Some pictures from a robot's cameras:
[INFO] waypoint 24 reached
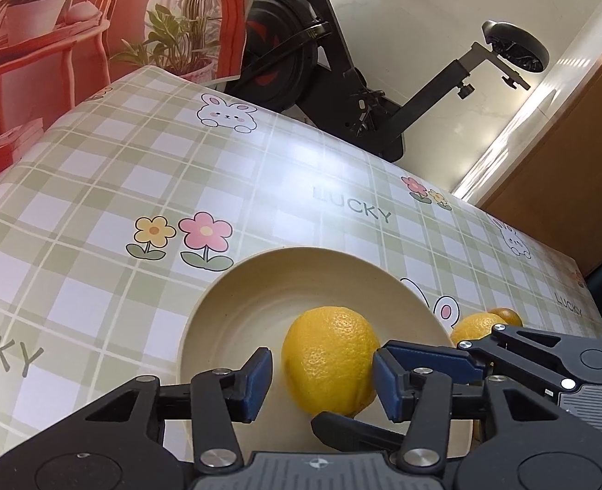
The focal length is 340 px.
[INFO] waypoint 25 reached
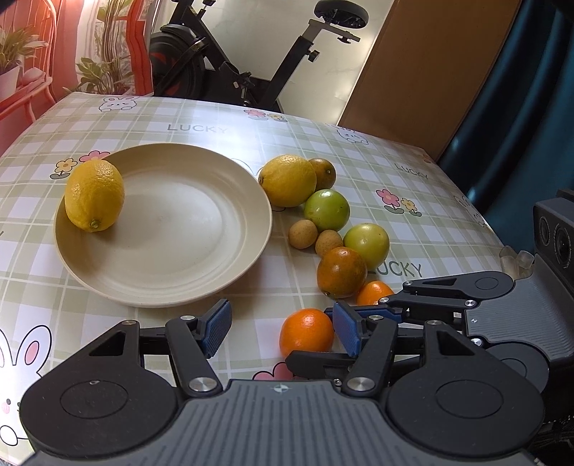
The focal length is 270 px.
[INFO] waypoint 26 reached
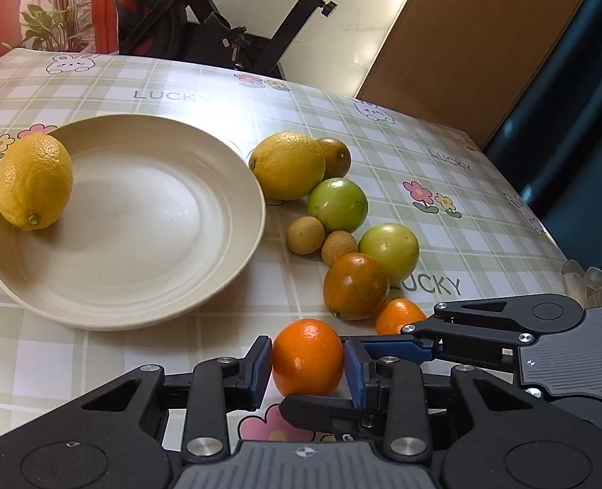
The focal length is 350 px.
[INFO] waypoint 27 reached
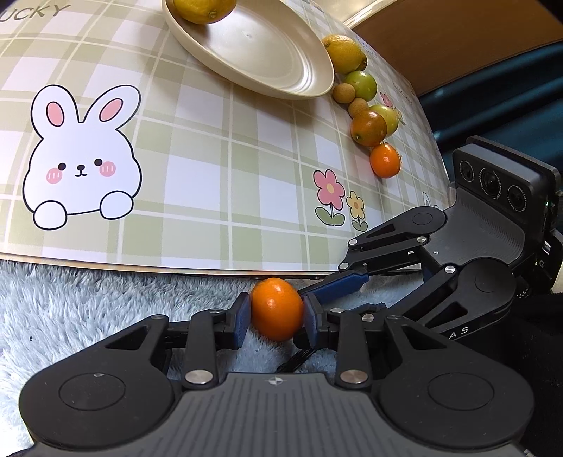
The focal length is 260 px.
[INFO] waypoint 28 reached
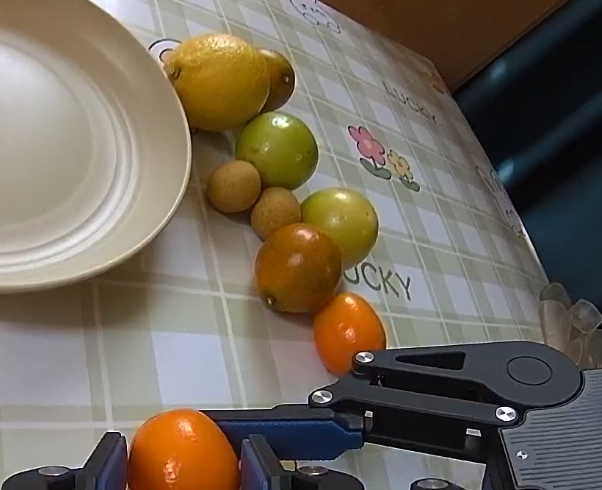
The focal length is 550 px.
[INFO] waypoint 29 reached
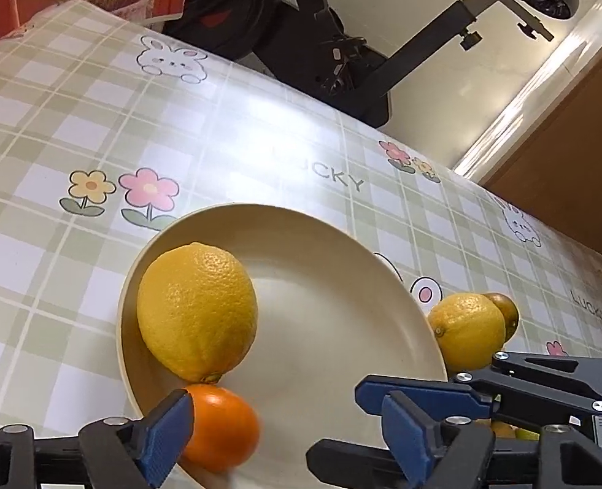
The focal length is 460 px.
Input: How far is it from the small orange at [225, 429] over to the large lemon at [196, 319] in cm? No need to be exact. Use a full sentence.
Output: The actual distance between the small orange at [225, 429] and the large lemon at [196, 319] is close to 5 cm.
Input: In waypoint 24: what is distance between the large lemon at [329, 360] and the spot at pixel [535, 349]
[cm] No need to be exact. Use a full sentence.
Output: Measured point to point, the large lemon at [329, 360] and the spot at pixel [535, 349] are 10 cm apart.
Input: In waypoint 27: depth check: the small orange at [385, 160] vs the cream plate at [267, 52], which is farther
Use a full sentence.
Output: In terms of distance to the camera, between the small orange at [385, 160] and the cream plate at [267, 52] the larger belongs to the small orange.
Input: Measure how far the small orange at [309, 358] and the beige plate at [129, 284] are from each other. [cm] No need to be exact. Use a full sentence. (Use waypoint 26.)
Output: Going straight from the small orange at [309, 358] to the beige plate at [129, 284] covers 11 cm.
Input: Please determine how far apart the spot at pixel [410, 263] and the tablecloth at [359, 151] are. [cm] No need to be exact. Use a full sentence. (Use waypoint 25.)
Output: Taking depth into account, the spot at pixel [410, 263] and the tablecloth at [359, 151] are 26 cm apart.
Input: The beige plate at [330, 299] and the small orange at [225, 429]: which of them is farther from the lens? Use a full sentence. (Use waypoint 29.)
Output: Between the small orange at [225, 429] and the beige plate at [330, 299], the one that lies farther from the camera is the beige plate.
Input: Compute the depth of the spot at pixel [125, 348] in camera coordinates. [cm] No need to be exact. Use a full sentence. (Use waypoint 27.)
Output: The spot at pixel [125, 348] lies at roughly 7 cm from the camera.
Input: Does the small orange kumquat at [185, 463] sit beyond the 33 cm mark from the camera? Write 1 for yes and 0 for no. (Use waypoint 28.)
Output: 0
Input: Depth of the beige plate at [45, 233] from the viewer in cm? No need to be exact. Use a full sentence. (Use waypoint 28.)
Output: The beige plate at [45, 233] is at a depth of 20 cm.
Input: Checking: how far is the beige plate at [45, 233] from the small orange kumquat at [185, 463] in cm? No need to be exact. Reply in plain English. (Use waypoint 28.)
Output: Straight-line distance, the beige plate at [45, 233] to the small orange kumquat at [185, 463]: 11 cm.
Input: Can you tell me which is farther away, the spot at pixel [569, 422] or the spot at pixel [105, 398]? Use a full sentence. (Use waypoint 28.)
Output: Comparing how far the spot at pixel [569, 422] and the spot at pixel [105, 398] are from the camera, the farther is the spot at pixel [105, 398].
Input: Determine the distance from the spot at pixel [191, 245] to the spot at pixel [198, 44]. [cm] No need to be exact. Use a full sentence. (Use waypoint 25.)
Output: Between the spot at pixel [191, 245] and the spot at pixel [198, 44], the distance is 107 cm.
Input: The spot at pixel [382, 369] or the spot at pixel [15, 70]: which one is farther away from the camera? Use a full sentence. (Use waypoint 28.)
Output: Between the spot at pixel [382, 369] and the spot at pixel [15, 70], the one lying at greater depth is the spot at pixel [15, 70].
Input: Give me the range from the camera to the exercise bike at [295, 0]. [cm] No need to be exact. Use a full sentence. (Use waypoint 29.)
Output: The camera is separated from the exercise bike at [295, 0] by 107 cm.
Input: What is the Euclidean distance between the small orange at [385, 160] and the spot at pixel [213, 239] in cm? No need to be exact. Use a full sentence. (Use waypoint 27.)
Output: The actual distance between the small orange at [385, 160] and the spot at pixel [213, 239] is close to 22 cm.
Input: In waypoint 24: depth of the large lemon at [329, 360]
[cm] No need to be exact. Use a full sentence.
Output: From the lens, the large lemon at [329, 360] is about 14 cm away.
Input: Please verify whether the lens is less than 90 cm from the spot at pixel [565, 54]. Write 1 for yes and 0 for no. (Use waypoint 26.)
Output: 1
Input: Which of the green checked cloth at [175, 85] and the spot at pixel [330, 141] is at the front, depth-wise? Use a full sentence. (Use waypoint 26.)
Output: For the green checked cloth at [175, 85] versus the spot at pixel [330, 141], closer to the camera is the spot at pixel [330, 141].
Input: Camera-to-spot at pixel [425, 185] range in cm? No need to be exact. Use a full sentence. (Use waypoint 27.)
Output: The distance from the camera to the spot at pixel [425, 185] is 41 cm.
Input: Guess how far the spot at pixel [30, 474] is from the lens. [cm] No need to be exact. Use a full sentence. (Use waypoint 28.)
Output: The spot at pixel [30, 474] has a depth from the camera of 9 cm.
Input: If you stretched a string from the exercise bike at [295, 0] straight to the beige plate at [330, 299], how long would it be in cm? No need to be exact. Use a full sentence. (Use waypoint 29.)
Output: The exercise bike at [295, 0] and the beige plate at [330, 299] are 103 cm apart.
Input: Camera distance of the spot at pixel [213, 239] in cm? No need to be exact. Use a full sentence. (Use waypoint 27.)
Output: The spot at pixel [213, 239] lies at roughly 15 cm from the camera.
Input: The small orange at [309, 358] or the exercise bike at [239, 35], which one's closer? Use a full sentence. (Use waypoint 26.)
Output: Between the exercise bike at [239, 35] and the small orange at [309, 358], the one that comes first in depth is the small orange.
